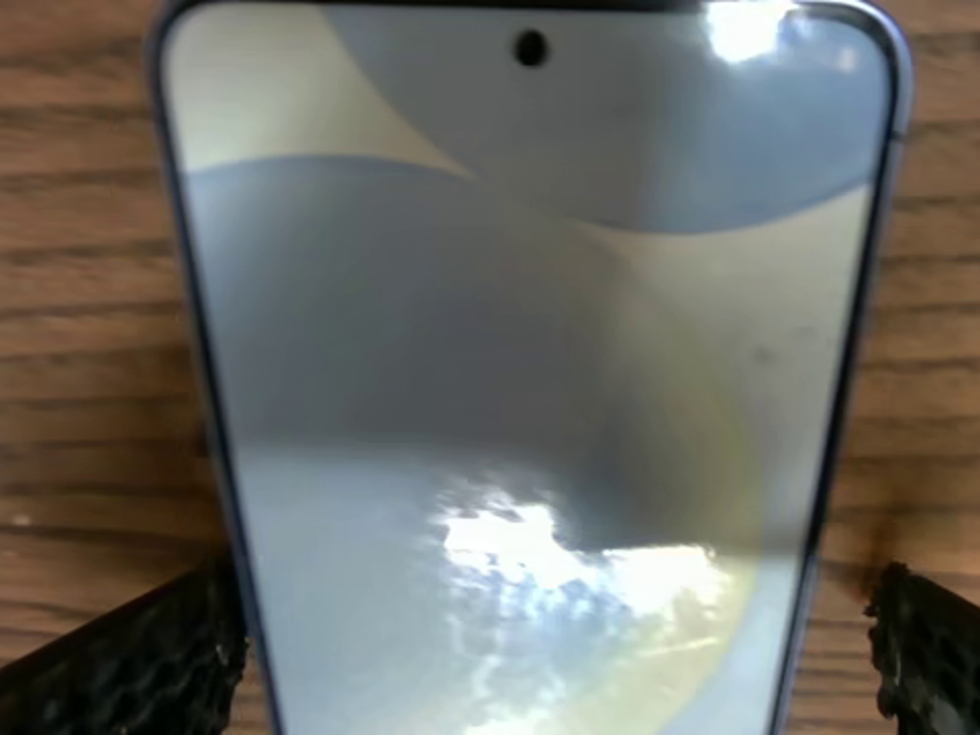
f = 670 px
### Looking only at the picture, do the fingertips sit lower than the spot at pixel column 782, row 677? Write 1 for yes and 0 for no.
0

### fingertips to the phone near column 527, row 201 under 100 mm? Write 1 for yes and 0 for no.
1

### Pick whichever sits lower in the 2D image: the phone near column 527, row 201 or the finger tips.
the finger tips

